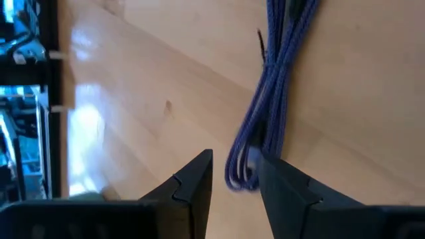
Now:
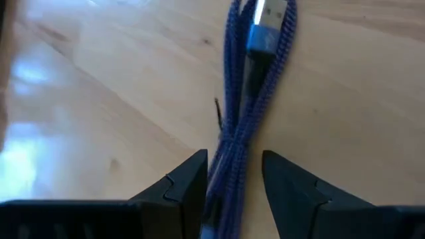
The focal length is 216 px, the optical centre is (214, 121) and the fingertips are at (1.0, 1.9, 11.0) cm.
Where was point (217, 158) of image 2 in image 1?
[261, 86]
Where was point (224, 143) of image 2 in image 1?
[268, 68]
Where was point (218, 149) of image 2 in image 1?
[261, 77]
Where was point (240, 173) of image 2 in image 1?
[282, 95]
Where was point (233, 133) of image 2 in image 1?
[275, 59]
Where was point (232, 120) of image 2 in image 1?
[274, 46]
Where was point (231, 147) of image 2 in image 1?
[274, 72]
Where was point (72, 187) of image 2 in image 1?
[136, 131]
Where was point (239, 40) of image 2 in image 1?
out of view
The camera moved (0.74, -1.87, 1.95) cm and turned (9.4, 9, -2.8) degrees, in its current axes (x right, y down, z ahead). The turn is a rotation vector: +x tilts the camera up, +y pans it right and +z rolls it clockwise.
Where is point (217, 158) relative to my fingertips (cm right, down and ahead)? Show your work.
Same point in image 1: (261, 86)
Lens distortion: small
With the camera's turn undone = (261, 86) rotated by (-9.4, -9, 2.8) degrees = (227, 124)
Disparity in y = 124 - 158 = -34 px
Pixels from centre = 124 - 121 = 3 px
Depth = (focal length * move down - pixels from centre * move ahead) / disparity = (216 * (-1.87) - 3 * 1.95) / (-34) = (-403.92 - 5.85) / (-34) = -409.77 / (-34) = 12.1 cm
Right of the camera = (x - centre x) * depth / focal length = (217 - 214) * 12.1 / 216 = 0.2 cm
Down from the camera = (y - centre y) * depth / focal length = (158 - 121) * 12.1 / 216 = 2.1 cm
Offset = (right, down, depth) - fingertips = (0.2, 2.1, 12.1) - (1.0, 1.9, 11.0) = (-0.8, 0.2, 1.1) cm
Between the fingers? maybe
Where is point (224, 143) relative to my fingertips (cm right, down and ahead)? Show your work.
Same point in image 1: (268, 68)
Lens distortion: small
With the camera's turn undone = (268, 68) rotated by (-9.4, -9, 2.8) degrees = (234, 107)
Disparity in y = 107 - 143 = -36 px
Pixels from centre = 107 - 121 = -14 px
Depth = (focal length * move down - pixels from centre * move ahead) / disparity = (216 * (-1.87) - (-14) * 1.95) / (-36) = (-403.92 - (-27.3)) / (-36) = -376.62 / (-36) = 10.5 cm
Right of the camera = (x - centre x) * depth / focal length = (224 - 214) * 10.5 / 216 = 0.5 cm
Down from the camera = (y - centre y) * depth / focal length = (143 - 121) * 10.5 / 216 = 1.1 cm
Offset = (right, down, depth) - fingertips = (0.5, 1.1, 10.5) - (1.0, 1.9, 11.0) = (-0.5, -0.8, -0.5) cm
Between the fingers? yes
